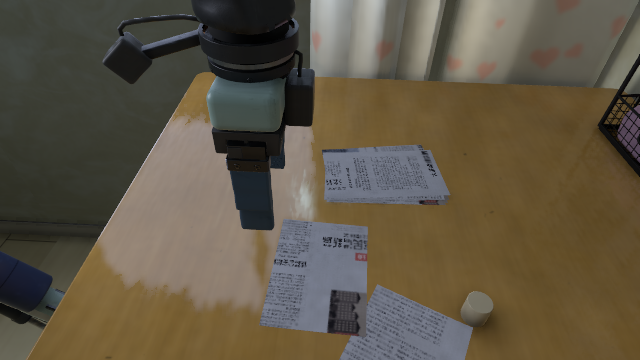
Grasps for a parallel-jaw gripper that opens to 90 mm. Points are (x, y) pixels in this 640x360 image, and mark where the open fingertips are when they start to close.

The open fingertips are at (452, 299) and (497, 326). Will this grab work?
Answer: Yes

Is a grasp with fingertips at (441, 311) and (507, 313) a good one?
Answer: Yes

